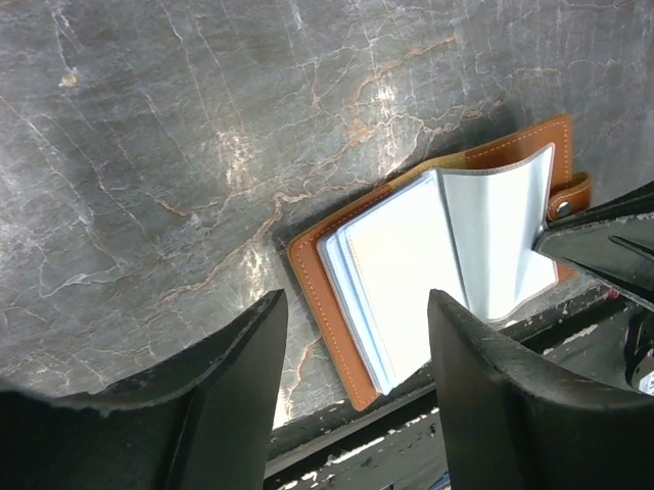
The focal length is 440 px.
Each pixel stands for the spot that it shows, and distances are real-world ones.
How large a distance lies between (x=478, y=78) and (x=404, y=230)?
8.8 centimetres

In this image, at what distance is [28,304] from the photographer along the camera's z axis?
15.3 centimetres

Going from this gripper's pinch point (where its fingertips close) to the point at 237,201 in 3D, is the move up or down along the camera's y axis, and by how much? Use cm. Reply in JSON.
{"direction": "up", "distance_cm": 3.6}

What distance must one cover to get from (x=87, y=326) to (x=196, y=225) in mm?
52

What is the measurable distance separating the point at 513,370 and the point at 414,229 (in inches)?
5.22

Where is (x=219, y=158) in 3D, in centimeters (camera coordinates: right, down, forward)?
(-4.0, -3.2, 17.0)

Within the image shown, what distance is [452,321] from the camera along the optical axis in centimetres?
11.0

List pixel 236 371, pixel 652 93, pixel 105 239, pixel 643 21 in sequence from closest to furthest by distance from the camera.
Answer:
1. pixel 236 371
2. pixel 105 239
3. pixel 643 21
4. pixel 652 93

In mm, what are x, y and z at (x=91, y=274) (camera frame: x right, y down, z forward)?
(-81, 10, 160)

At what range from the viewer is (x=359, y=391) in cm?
22.4

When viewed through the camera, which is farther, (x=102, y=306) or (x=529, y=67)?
(x=529, y=67)

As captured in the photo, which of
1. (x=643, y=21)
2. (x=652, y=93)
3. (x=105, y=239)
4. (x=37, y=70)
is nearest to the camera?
(x=37, y=70)

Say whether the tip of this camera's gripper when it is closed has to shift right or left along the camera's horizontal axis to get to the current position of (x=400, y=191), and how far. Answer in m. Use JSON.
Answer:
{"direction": "right", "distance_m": 0.023}

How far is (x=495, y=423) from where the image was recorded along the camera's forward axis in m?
0.071

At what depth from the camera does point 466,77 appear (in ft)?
0.698

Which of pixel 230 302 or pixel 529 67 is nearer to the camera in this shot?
pixel 230 302

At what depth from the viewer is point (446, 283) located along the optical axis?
0.228m

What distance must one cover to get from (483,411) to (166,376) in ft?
0.190

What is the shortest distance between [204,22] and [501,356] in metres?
0.143

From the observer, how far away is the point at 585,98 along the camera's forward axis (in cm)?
25.9

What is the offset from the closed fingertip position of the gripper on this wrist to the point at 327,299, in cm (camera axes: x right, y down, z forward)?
(-1.0, 0.6, 5.3)

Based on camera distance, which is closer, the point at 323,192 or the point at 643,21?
the point at 323,192

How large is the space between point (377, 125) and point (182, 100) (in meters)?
0.082

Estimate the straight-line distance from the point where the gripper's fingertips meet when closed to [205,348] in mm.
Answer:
63

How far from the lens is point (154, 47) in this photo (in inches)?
5.92

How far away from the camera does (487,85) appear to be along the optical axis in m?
0.221

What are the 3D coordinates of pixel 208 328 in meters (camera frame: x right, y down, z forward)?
(-0.048, 0.034, 0.185)
